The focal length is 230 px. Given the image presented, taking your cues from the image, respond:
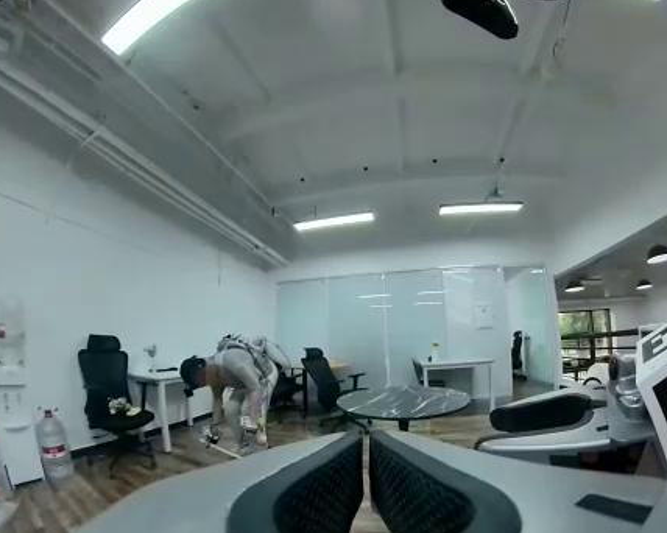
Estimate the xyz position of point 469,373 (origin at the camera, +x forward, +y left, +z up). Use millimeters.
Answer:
(3187, -2243, -1694)

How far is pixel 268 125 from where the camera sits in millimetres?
2743

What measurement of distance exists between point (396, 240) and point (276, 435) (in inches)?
146.01

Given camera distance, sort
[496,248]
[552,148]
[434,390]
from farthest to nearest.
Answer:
[496,248]
[552,148]
[434,390]

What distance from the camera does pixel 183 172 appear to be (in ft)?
9.067

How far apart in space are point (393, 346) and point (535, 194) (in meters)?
3.802

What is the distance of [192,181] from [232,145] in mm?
746

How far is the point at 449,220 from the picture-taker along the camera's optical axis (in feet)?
13.782

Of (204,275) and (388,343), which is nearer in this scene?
(204,275)

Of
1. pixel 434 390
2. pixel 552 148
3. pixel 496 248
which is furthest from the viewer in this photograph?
pixel 496 248

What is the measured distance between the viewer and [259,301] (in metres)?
4.414

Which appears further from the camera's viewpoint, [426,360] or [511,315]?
[511,315]

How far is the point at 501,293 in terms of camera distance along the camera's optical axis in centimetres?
353.0

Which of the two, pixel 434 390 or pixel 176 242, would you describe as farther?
pixel 176 242

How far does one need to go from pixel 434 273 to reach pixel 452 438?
9.226 ft

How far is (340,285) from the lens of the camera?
4.370 m

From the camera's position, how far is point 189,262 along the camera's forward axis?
9.911 feet

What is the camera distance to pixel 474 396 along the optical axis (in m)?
3.035

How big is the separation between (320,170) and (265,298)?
256.6 cm

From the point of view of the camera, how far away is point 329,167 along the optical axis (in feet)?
12.021

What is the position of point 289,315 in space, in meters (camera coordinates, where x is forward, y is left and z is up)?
(4.460, 0.869, -0.927)

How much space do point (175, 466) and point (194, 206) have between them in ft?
8.856

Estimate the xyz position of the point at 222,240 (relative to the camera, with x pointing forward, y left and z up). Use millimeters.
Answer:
(3744, 1791, 455)
